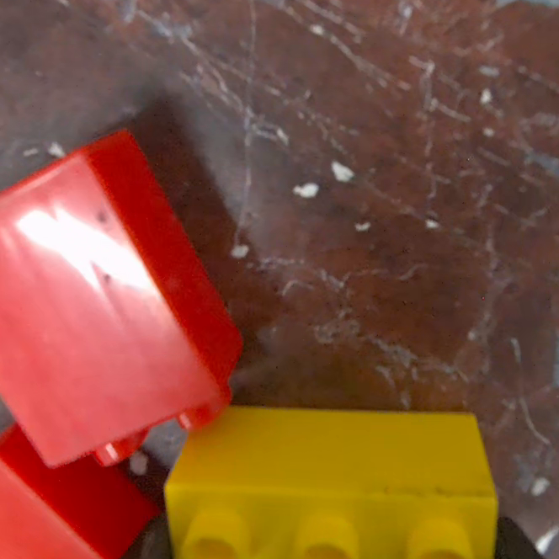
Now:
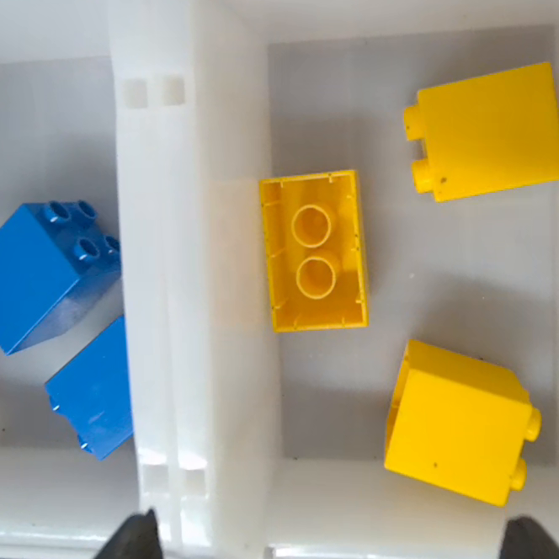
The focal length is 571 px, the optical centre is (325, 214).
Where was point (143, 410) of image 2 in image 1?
out of view
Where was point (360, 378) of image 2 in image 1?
out of view
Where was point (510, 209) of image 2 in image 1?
out of view
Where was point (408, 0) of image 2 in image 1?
out of view
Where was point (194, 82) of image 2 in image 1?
out of view
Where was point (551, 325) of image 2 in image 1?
out of view
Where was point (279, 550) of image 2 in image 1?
out of view
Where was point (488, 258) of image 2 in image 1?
out of view
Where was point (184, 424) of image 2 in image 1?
out of view
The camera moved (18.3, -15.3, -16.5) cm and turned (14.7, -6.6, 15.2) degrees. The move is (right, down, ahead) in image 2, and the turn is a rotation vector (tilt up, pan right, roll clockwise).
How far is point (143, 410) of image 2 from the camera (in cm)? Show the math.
Same point in image 1: out of view, so can't triangulate
Estimated depth ≈ 14.1 cm
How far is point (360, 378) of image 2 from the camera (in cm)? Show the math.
Same point in image 1: out of view, so can't triangulate
Estimated depth ≈ 21.1 cm
